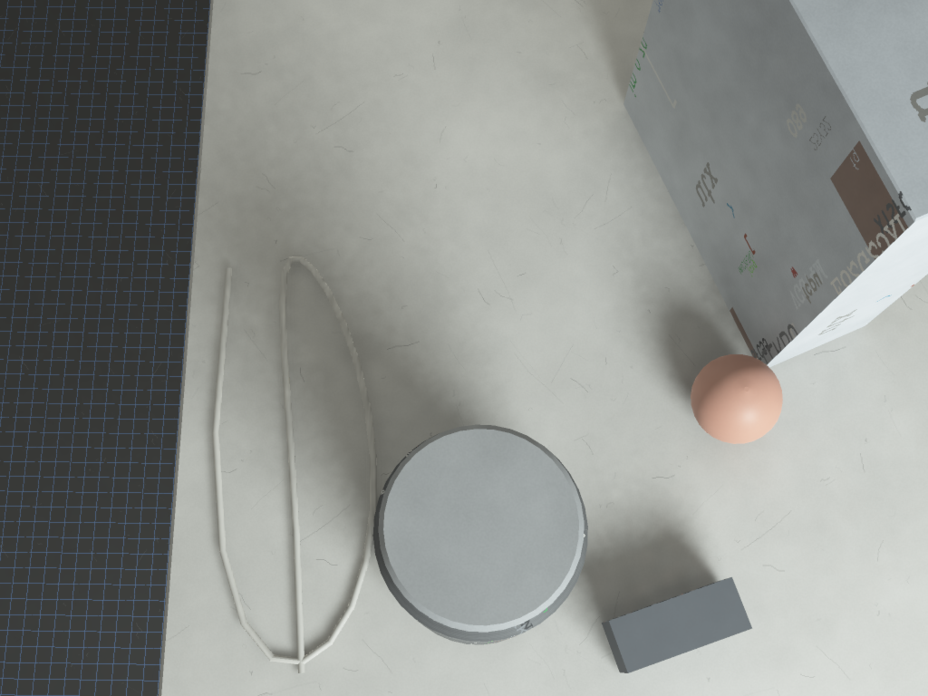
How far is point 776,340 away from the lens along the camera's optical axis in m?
0.552

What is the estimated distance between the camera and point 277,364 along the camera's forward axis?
592 millimetres

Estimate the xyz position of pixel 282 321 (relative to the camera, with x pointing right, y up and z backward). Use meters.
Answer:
(-0.091, 0.013, -0.594)

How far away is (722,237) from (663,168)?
6.1 cm

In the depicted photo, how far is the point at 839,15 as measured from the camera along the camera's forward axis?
40.6 centimetres

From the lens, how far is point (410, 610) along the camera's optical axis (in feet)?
1.452

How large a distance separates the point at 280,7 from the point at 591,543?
0.329 metres

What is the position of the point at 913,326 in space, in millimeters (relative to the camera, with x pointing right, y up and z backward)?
(226, 11, -597)

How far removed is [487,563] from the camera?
0.428m

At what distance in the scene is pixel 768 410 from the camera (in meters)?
0.548

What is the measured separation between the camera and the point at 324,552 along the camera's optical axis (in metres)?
0.569

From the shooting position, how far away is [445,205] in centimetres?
61.3

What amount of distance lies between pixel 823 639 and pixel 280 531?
0.861ft

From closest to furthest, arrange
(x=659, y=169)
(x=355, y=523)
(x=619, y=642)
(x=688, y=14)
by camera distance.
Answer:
(x=688, y=14), (x=619, y=642), (x=355, y=523), (x=659, y=169)

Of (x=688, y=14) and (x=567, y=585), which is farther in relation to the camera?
(x=688, y=14)

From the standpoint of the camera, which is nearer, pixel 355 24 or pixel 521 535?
pixel 521 535

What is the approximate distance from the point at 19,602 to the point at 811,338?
3.332ft
